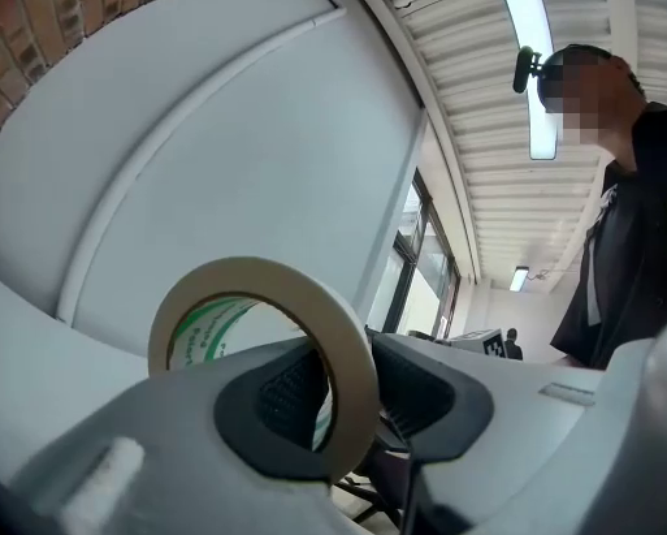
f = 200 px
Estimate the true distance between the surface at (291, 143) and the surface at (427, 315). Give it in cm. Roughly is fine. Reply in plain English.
distance from the surface at (291, 143) to the surface at (427, 315) is roughly 281 cm

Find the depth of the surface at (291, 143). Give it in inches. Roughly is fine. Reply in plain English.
The surface at (291, 143) sits 22 in from the camera.

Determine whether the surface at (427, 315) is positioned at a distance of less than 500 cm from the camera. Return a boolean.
True

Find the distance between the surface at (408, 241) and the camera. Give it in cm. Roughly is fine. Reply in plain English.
The surface at (408, 241) lies at roughly 189 cm from the camera.

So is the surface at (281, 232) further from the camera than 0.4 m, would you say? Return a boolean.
True

